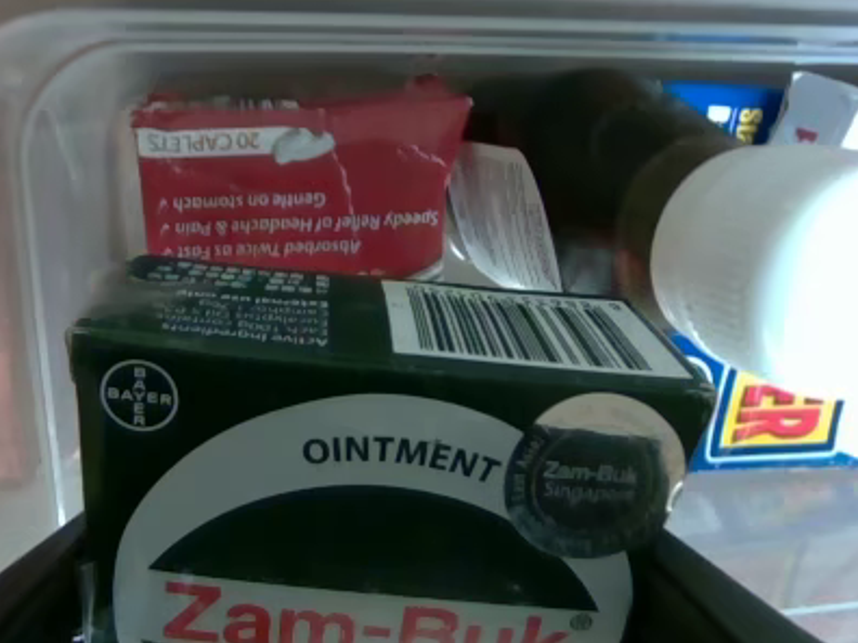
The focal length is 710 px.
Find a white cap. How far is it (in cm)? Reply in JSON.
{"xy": [841, 258], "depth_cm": 7.7}
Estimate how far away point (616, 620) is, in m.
0.074
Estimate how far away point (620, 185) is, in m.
0.109
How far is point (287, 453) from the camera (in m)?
0.068
